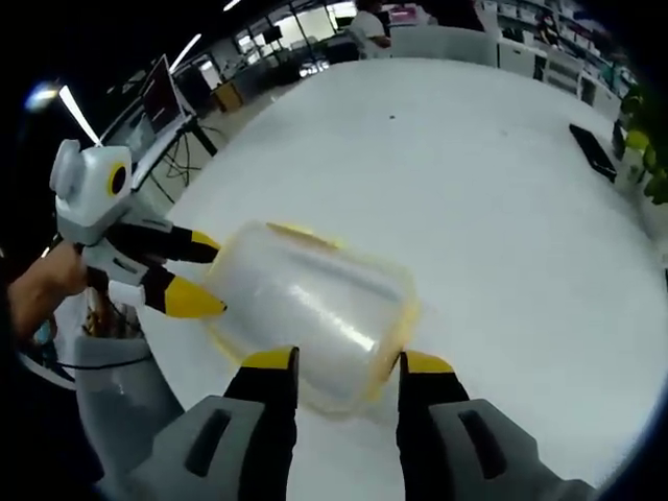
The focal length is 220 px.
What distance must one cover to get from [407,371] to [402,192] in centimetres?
21.7

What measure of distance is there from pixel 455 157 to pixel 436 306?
214mm

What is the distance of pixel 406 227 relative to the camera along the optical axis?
0.231 m

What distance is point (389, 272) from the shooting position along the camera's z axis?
0.660ft

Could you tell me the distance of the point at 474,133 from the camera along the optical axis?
278 mm

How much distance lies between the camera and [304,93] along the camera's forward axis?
58.4 cm

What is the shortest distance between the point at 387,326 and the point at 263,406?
0.433ft

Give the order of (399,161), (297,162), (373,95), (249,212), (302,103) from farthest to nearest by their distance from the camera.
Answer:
(302,103), (373,95), (297,162), (249,212), (399,161)

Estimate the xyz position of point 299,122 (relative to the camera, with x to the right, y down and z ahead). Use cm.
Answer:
(-10.4, -30.8, 44.8)

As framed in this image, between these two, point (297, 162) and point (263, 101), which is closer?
point (297, 162)

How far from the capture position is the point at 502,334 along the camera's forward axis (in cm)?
15.0

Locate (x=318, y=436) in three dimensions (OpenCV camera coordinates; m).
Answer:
(-0.022, 0.169, 0.151)

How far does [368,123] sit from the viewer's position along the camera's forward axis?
0.359 metres

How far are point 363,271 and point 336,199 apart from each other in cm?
12.1

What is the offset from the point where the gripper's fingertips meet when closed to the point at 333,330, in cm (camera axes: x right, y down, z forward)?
(-1.9, 0.7, 4.4)

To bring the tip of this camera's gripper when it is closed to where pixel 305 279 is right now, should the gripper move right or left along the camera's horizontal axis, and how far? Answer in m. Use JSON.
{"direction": "left", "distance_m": 0.045}

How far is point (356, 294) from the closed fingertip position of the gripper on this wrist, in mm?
61

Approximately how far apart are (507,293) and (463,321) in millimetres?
54

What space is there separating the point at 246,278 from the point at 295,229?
0.099 m

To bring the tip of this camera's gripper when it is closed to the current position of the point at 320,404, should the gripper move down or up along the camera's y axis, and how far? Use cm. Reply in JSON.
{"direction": "down", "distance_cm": 7.2}

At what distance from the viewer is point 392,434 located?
13.7 centimetres

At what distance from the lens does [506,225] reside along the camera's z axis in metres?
0.194

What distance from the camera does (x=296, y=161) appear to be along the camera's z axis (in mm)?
357

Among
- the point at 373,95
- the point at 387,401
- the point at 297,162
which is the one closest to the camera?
the point at 387,401

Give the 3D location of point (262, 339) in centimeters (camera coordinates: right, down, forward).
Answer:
(-7.3, 7.8, 17.9)

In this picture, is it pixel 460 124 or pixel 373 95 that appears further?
pixel 373 95
